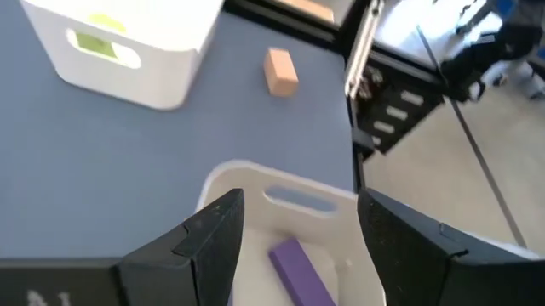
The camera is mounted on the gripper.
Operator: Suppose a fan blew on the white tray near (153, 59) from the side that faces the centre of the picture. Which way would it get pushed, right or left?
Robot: left
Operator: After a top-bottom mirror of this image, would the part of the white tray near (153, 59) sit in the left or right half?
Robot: left
